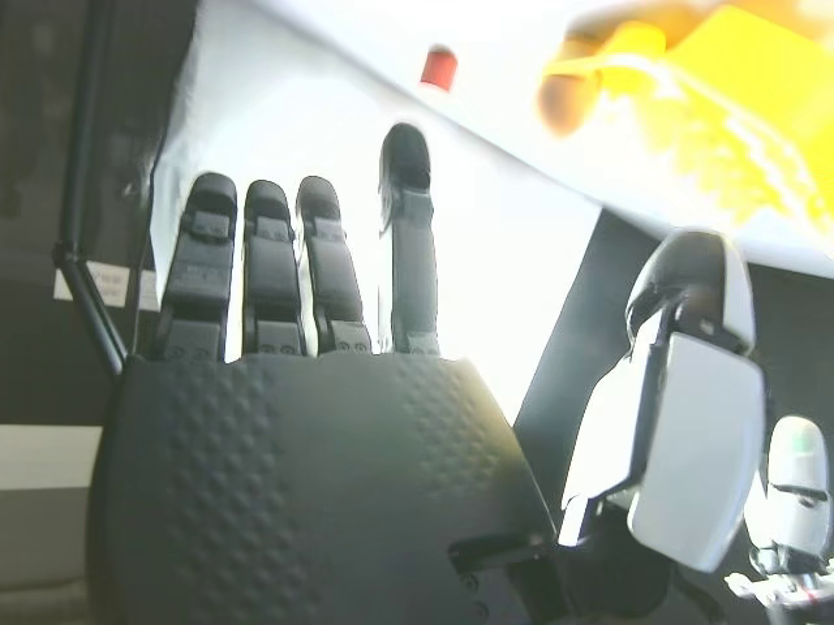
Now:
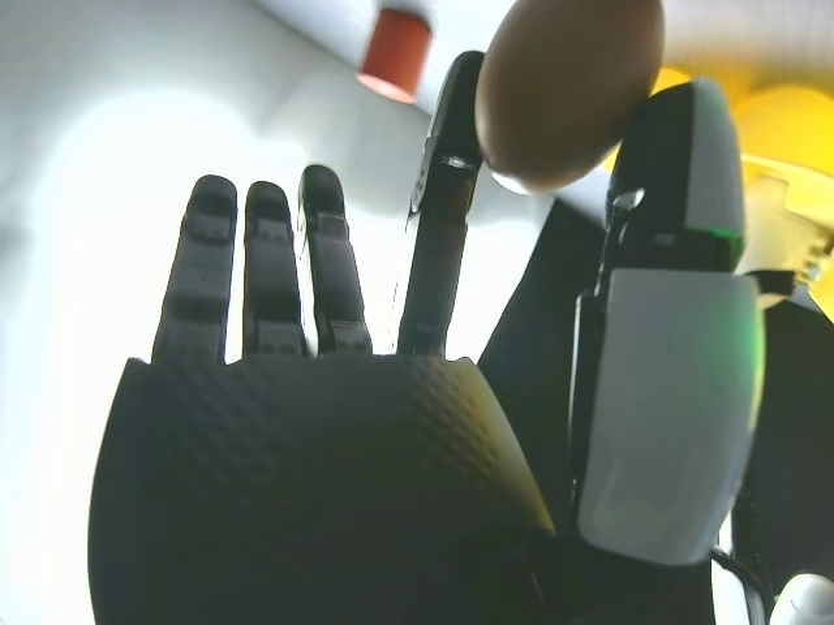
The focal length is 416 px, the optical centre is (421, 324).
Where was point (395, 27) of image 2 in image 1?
[438, 59]
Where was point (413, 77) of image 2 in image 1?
[447, 83]
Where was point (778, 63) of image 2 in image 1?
[591, 25]
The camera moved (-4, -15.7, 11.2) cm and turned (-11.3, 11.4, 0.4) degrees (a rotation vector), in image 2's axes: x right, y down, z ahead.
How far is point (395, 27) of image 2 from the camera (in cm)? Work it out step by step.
Same point in image 1: (438, 59)
Lens distortion: too large to triangulate
Depth ≈ 17.2 cm
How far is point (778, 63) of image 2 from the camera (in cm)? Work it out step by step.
Same point in image 1: (591, 25)
Lens distortion: too large to triangulate
Depth ≈ 10.5 cm
